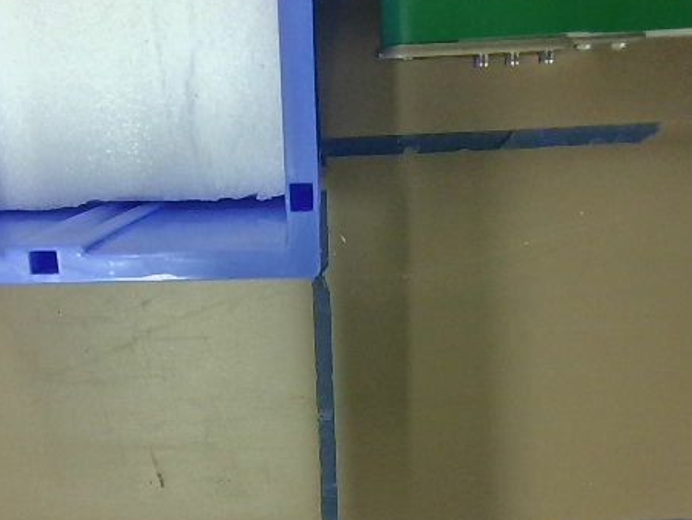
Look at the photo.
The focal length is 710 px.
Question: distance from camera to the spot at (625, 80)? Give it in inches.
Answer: Close to 15.3 in.

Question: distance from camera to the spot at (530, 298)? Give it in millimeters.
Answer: Estimated at 409 mm.

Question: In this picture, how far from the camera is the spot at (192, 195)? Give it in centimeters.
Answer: Its depth is about 35.9 cm.

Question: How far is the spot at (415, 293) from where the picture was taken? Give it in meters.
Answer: The depth is 0.406 m.

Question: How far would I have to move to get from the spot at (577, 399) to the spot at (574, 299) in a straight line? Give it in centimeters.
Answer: Close to 6.1 cm.

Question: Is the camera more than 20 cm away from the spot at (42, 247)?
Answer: Yes

